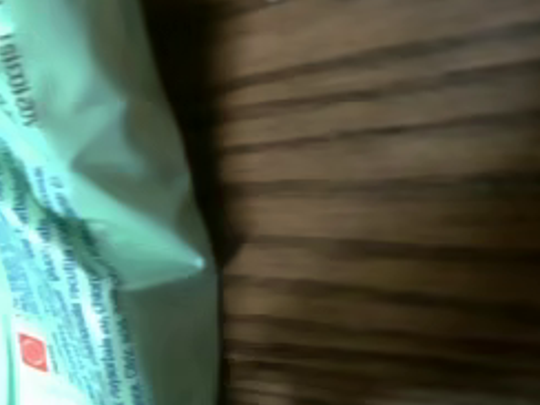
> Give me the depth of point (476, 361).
8.5 cm
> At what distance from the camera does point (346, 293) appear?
9.1 cm
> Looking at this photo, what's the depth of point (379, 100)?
8.2 cm
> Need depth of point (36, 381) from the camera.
9.4 cm
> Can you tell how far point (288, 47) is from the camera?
8.6 cm
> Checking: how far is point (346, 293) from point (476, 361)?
1.7 cm
